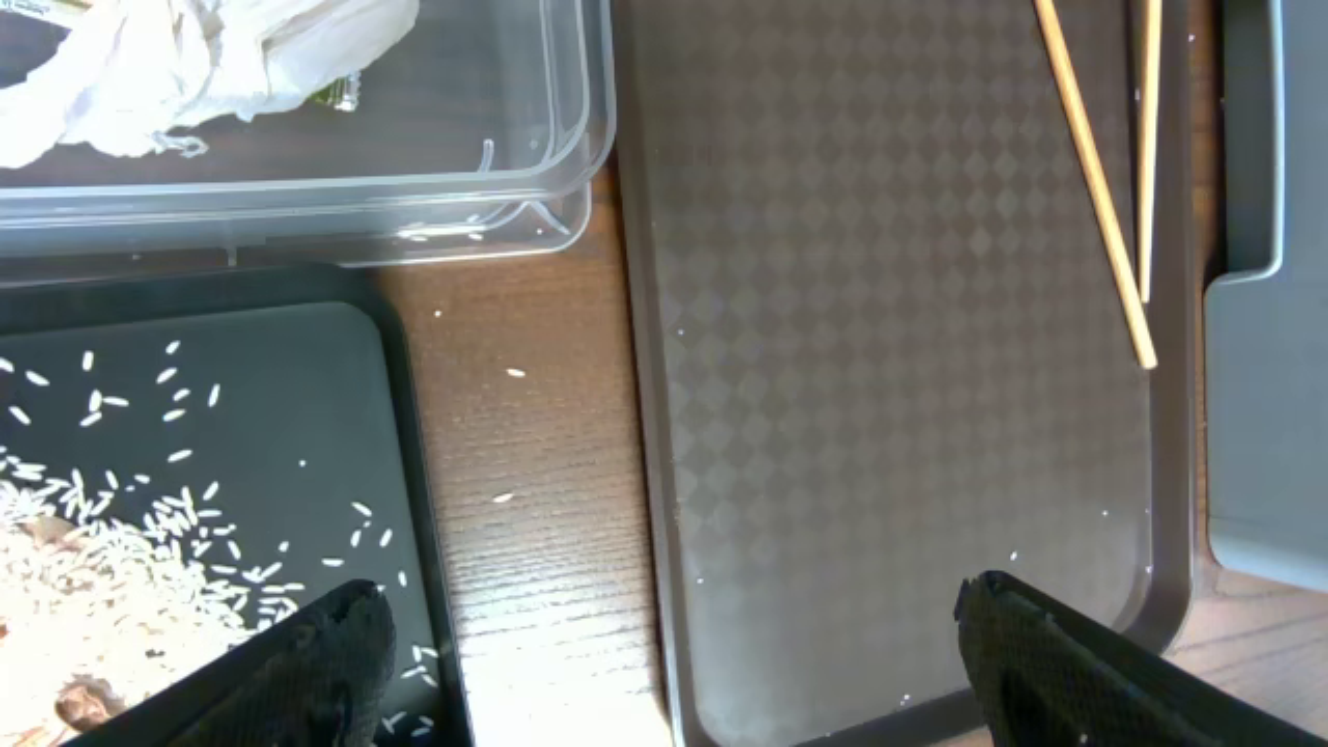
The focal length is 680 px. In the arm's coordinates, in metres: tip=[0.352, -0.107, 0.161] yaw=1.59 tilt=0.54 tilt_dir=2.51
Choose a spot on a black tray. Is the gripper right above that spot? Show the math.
Black tray: at (287, 333)
Going straight down, the gripper lands at: (515, 448)
Offset right in the image ≈ -0.076 m
Offset up in the image ≈ 0.041 m
Image right, in the arm's axes = (cos(yaw), sin(yaw)) = (cos(1.59), sin(1.59)) = (-0.019, 1.000)
Image up, in the arm's axes = (-sin(yaw), cos(yaw)) = (-1.000, -0.019)
Move = offset right × image right + offset up × image up = -0.076 × (-0.019, 1.000) + 0.041 × (-1.000, -0.019) = (-0.040, -0.077) m
New position = tip + move = (0.352, -0.107) + (-0.040, -0.077) = (0.312, -0.184) m
Length of the move = √((-0.040)² + (-0.077)²) = 0.087 m
Lined up (within 0.02 m)? 0.087 ≥ 0.02, so no
